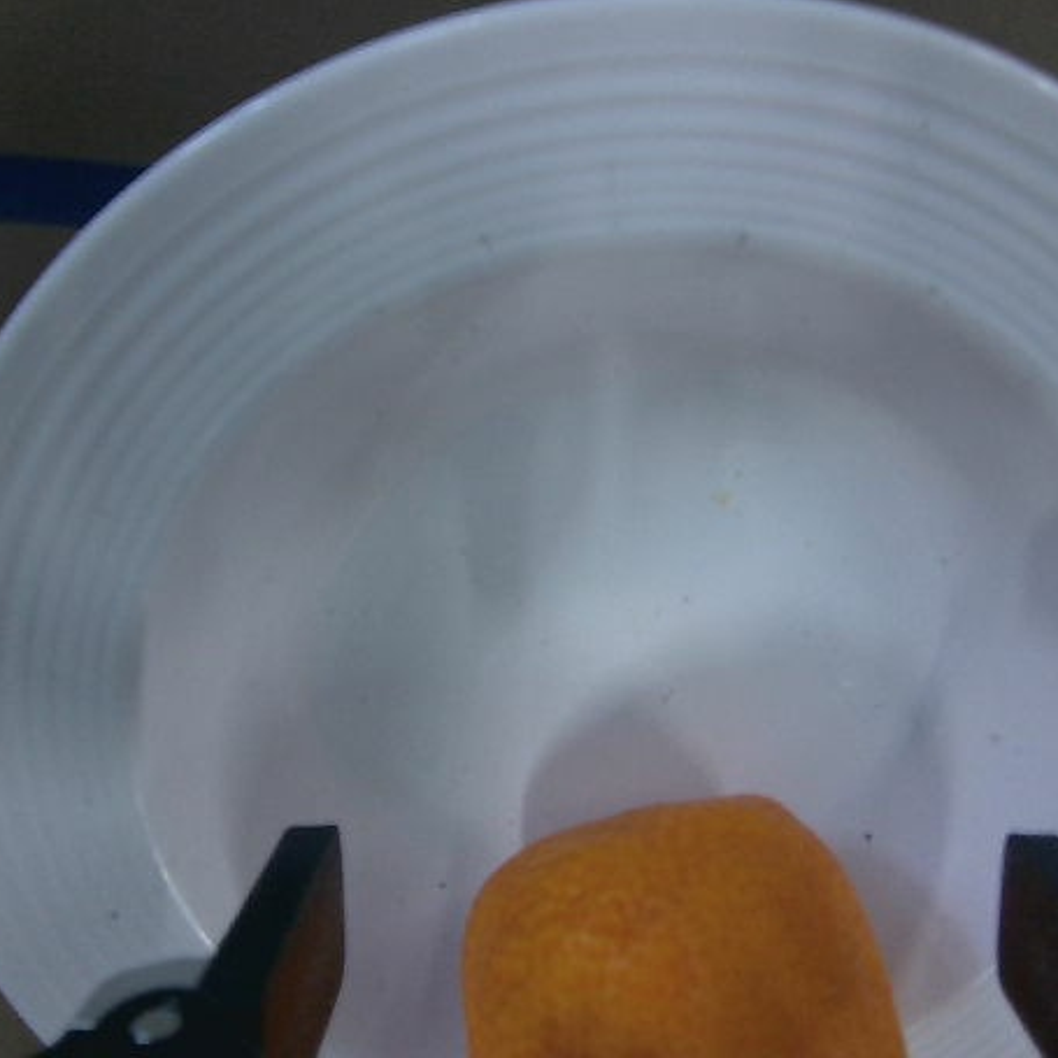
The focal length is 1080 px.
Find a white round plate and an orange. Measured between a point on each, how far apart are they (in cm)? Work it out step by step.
White round plate: at (622, 396), depth ≈ 17.3 cm
Orange: at (684, 928), depth ≈ 16.1 cm
Difference in the image plane ≈ 8.1 cm
Depth difference = 17.3 - 16.1 = 1.2 cm
Total distance = √(difference in the image plane² + depth difference²) = √(8.1² + 1.2²) = 8.2 cm
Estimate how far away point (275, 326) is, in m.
0.149
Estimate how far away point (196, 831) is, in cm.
18.4
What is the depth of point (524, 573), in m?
0.190
